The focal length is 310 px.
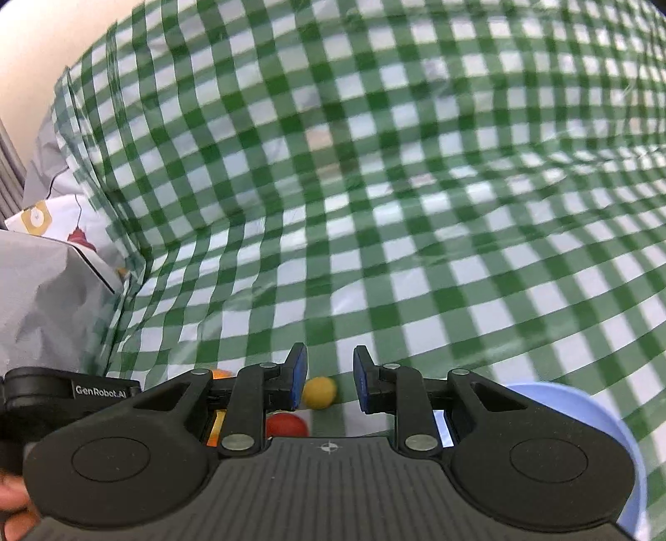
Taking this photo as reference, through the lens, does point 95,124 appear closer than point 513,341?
No

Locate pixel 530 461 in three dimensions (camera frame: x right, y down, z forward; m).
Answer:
(0.039, 0.036, 0.044)

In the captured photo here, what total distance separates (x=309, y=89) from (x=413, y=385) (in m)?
0.394

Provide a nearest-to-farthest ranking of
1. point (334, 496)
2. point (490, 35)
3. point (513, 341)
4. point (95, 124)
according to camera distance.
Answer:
1. point (334, 496)
2. point (513, 341)
3. point (490, 35)
4. point (95, 124)

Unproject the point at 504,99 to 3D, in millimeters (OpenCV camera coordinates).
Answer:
(256, -263, 350)

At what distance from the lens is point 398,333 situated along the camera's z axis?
0.262 meters

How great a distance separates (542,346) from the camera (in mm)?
210

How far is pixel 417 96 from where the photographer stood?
1.184 ft

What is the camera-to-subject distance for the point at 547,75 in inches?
12.30

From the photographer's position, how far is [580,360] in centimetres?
18.9

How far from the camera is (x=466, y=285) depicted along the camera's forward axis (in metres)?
0.273

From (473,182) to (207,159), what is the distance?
1.214 ft

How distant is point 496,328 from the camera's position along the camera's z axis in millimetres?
234

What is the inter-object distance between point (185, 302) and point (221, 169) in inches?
7.76

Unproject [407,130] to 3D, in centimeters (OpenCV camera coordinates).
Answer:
(10.6, -20.5, 38.8)

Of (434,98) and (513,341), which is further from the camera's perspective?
(434,98)

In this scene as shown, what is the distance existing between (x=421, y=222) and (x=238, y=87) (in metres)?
0.295

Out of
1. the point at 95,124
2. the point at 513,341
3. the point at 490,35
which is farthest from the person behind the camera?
the point at 95,124

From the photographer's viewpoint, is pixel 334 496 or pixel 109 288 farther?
pixel 109 288

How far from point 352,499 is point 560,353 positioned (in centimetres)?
24.4

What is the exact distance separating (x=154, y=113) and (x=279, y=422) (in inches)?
17.01

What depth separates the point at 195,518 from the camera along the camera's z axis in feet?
0.116

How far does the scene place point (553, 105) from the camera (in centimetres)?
34.0
